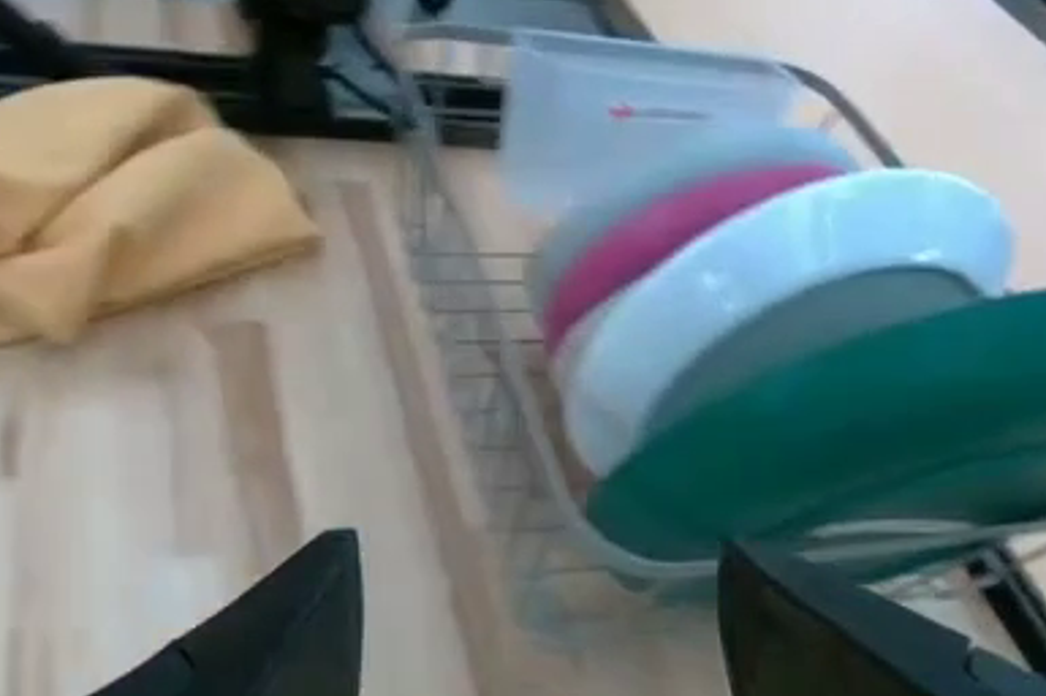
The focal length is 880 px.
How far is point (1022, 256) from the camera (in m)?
0.852
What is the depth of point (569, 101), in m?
0.552
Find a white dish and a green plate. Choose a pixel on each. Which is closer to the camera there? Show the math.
White dish: pixel (876, 221), depth ~ 35.9 cm
Green plate: pixel (965, 417), depth ~ 28.7 cm
Compare the depths: 28.7 < 35.9
Closer to the camera: green plate
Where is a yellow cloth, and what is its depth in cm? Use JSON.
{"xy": [55, 205], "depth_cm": 50.3}
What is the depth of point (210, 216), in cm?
55.3
